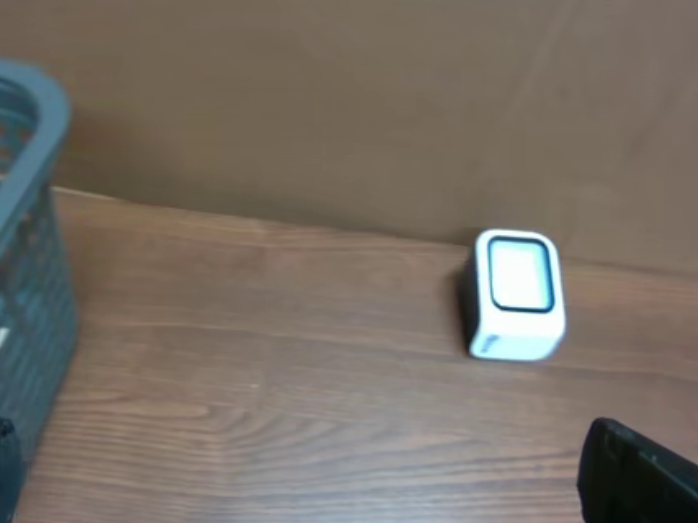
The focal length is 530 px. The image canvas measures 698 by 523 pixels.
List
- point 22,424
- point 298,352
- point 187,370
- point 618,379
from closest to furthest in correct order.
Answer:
point 22,424
point 187,370
point 298,352
point 618,379

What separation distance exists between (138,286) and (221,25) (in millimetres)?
290

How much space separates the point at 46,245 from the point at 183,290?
0.221 metres

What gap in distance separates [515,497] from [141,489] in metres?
0.344

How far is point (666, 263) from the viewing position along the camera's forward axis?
0.725 m

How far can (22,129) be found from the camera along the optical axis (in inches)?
14.13

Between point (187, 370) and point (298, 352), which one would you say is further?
point (298, 352)

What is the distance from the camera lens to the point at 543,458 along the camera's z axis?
0.543 meters

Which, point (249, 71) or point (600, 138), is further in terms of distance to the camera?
point (600, 138)

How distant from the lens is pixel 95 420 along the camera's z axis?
18.81 inches

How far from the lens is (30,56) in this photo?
522 mm

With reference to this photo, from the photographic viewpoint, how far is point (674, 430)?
23.26 inches

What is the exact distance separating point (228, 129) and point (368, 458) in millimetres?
376

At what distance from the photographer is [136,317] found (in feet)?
1.811

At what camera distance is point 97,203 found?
638mm

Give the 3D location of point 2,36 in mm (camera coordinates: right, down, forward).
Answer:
(-356, -231, 505)

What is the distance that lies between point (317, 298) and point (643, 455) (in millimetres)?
538

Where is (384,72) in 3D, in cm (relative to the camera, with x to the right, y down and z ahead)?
(3.4, -18.5, 52.6)

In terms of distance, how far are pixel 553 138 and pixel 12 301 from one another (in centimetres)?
52.3

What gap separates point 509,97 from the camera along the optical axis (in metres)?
0.541

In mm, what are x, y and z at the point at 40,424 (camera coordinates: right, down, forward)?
(-267, 141, 431)

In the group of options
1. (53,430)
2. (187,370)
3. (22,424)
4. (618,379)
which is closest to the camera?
(22,424)

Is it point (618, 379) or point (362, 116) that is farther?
point (618, 379)
